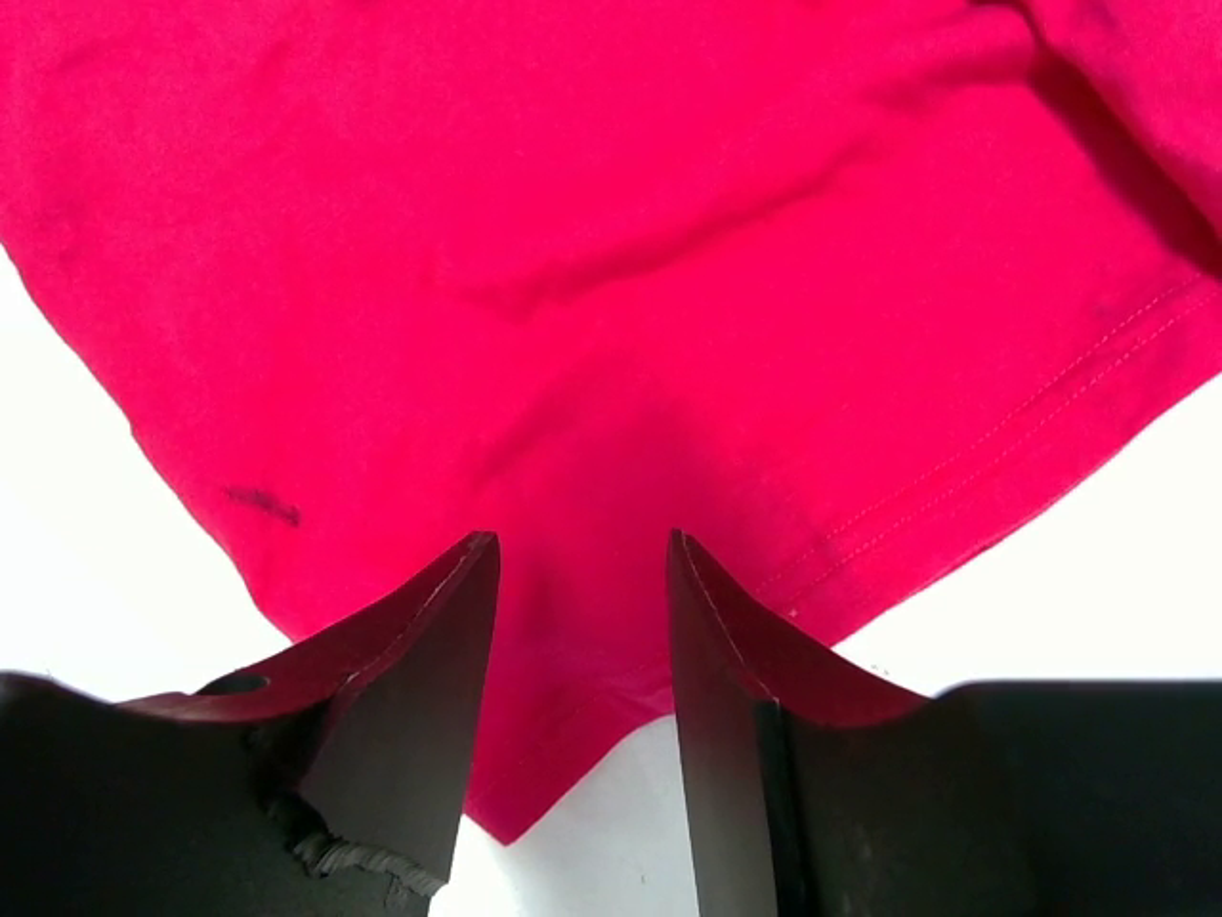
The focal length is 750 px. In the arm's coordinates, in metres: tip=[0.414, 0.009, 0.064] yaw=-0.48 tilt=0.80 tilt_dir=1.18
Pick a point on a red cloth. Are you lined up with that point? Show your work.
Red cloth: at (808, 285)
Where the gripper would land if it went straight down: (602, 518)
Error right in the picture: about 0.050 m
Error up in the picture: about 0.059 m
Picture right, in the arm's axes = (cos(yaw), sin(yaw)) = (cos(-0.48), sin(-0.48)) = (0.887, -0.462)
Picture up, in the arm's axes = (-sin(yaw), cos(yaw)) = (0.462, 0.887)
Move = error right * picture right + error up * picture up = 0.050 * (0.887, -0.462) + 0.059 * (0.462, 0.887) = (0.072, 0.029) m
Target = tip + move = (0.414, 0.009) + (0.072, 0.029) = (0.486, 0.038) m
Length of the move = sqrt(0.072^2 + 0.029^2) = 0.078 m
Lined up (within 0.02 m)? 0.078 >= 0.02, so no
